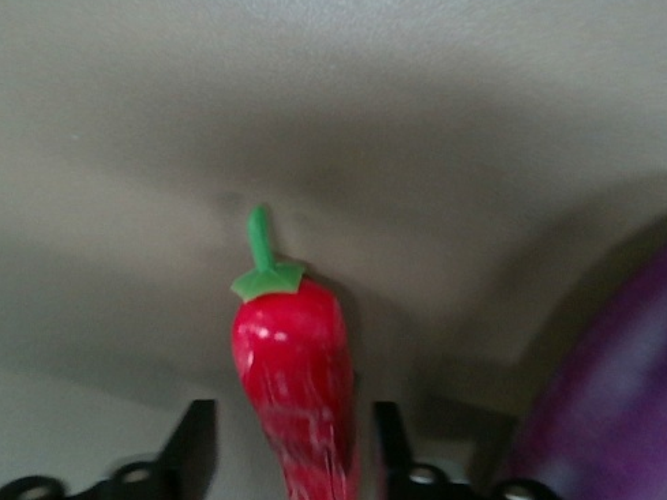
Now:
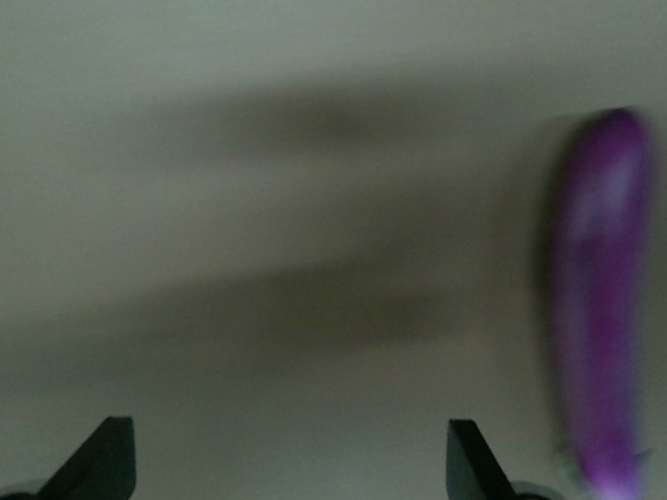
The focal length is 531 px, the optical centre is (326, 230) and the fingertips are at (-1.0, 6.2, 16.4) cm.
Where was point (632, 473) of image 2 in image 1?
out of view
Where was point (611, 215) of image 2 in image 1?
out of view
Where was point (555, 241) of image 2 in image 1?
[586, 371]
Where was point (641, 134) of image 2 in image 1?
out of view
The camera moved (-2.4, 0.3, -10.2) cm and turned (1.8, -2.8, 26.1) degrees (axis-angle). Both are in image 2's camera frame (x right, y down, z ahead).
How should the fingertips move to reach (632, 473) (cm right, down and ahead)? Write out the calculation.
Same point in image 1: out of view, so can't triangulate
Depth ≈ 27.9 cm
Right of the camera ≈ 16.3 cm
Down from the camera ≈ 12.9 cm
Offset = (right, down, depth) − fingertips = (16.3, 12.9, 27.9) − (-1.0, 6.2, 16.4) = (17.3, 6.7, 11.5) cm
Between the fingers? no
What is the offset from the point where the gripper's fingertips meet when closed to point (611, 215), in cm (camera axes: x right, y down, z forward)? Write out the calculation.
Same point in image 1: out of view, so can't triangulate
Depth ≈ 22.7 cm
Right of the camera = (x − centre x) × depth / focal length = (611 − 326) × 22.7 / 531 = 12.2 cm
Down from the camera = (y − centre y) × depth / focal length = (215 − 230) × 22.7 / 531 = -0.6 cm
Offset = (right, down, depth) − fingertips = (12.2, -0.6, 22.7) − (-1.0, 6.2, 16.4) = (13.2, -6.8, 6.3) cm
Between the fingers? no
